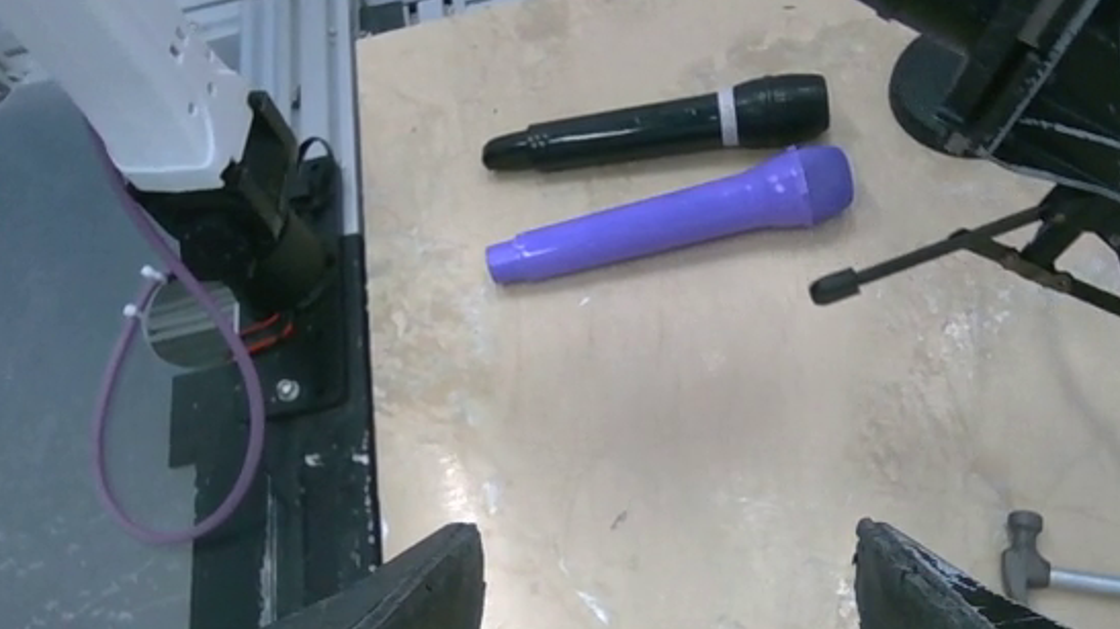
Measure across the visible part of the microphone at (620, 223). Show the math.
Actual size ≈ 22.9 cm
Edges: (489, 250), (850, 177)
Size in the image = √((850 − 489)² + (250 − 177)²) = 368 px
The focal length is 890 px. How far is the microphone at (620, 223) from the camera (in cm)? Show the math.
Distance from the camera = focal length × actual size ÷ size in the image = 890 × 22.9 ÷ 368 = 55.4 cm
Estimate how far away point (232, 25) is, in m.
0.717
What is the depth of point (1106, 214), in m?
0.369
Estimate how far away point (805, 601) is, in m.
0.476
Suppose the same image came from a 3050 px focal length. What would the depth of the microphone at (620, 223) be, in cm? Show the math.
Distance from the camera = focal length × actual size ÷ size in the image = 3050 × 22.9 ÷ 368 = 189.8 cm
